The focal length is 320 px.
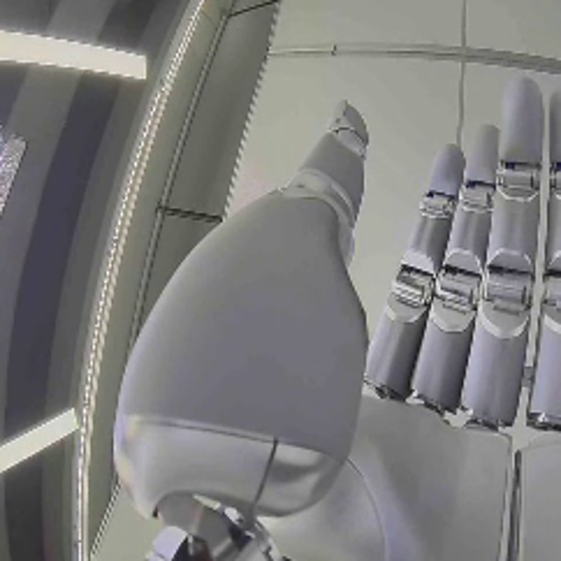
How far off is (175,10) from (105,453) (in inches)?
80.23

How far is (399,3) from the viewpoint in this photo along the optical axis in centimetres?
84.3

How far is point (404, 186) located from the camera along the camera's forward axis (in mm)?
846

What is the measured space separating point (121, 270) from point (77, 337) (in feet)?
1.28

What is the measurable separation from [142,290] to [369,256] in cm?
137.3

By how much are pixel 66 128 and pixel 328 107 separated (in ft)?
5.09

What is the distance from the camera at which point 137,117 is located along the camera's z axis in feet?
4.79

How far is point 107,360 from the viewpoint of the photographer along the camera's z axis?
5.381ft

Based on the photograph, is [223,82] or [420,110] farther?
[223,82]

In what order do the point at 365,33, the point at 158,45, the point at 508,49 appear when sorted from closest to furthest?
1. the point at 508,49
2. the point at 365,33
3. the point at 158,45

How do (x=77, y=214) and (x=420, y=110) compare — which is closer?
(x=420, y=110)

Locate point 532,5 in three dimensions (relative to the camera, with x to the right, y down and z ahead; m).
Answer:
(0.780, -0.691, 0.610)

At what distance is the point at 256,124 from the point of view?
1130 mm

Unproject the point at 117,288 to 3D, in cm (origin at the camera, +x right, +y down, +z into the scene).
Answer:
(-88.1, 5.7, 161.5)

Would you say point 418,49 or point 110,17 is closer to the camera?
point 418,49

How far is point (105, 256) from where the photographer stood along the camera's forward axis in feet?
4.95

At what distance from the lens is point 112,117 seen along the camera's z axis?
1.58m

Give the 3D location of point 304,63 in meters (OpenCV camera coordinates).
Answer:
(0.069, -0.628, 1.029)

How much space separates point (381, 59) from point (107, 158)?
4.733ft

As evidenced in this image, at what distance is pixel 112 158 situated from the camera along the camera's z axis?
5.011ft

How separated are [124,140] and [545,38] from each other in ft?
6.10

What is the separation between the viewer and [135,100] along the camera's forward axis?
4.858ft

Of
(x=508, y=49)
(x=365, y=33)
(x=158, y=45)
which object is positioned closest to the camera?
(x=508, y=49)
